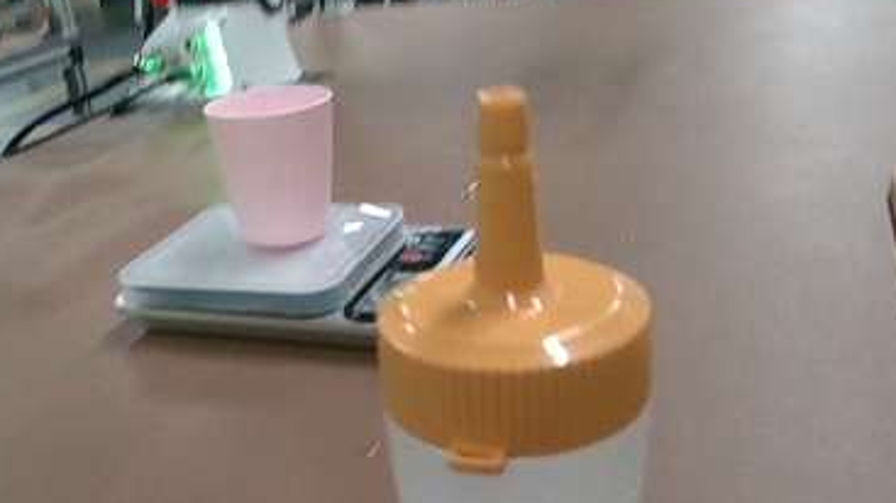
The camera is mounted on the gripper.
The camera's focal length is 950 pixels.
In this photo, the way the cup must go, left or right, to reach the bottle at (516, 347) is right.
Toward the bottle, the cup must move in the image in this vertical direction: down.
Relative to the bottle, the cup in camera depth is farther.
